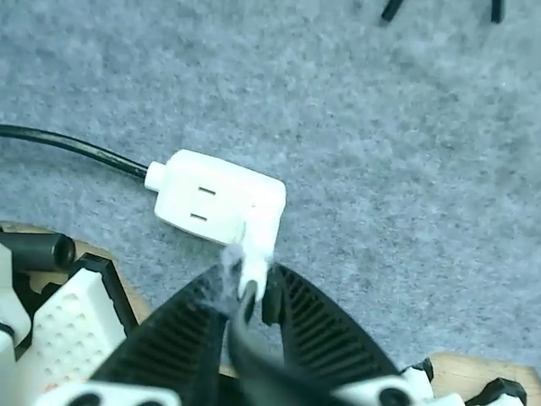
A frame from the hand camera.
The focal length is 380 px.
- how far behind the spot at pixel column 418, row 86, depth-wise, is the spot at pixel column 168, row 257?
- The spot at pixel column 168, row 257 is 3.1 centimetres farther back.
- how far the spot at pixel column 2, row 200 from the spot at pixel column 478, row 228
- I get 19.7 centimetres.
- Camera-to-spot at pixel column 244, row 40 range?
- Roughly 13.0 centimetres from the viewpoint.
